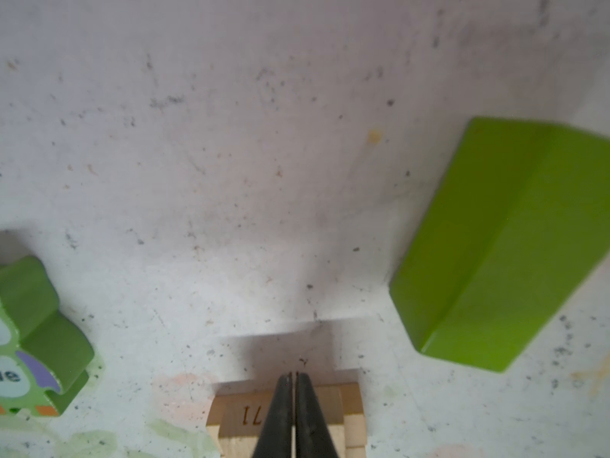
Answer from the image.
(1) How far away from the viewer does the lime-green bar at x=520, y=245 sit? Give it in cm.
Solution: 6.1
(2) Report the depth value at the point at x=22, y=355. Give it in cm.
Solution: 9.1
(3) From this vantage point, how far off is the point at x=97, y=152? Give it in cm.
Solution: 8.1
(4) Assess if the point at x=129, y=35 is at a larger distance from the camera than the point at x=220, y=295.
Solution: no
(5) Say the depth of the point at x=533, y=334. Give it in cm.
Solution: 7.2
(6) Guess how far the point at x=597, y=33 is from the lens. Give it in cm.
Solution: 7.1
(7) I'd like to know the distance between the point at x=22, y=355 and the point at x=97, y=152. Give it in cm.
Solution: 8.1
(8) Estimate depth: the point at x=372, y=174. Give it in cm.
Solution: 8.5
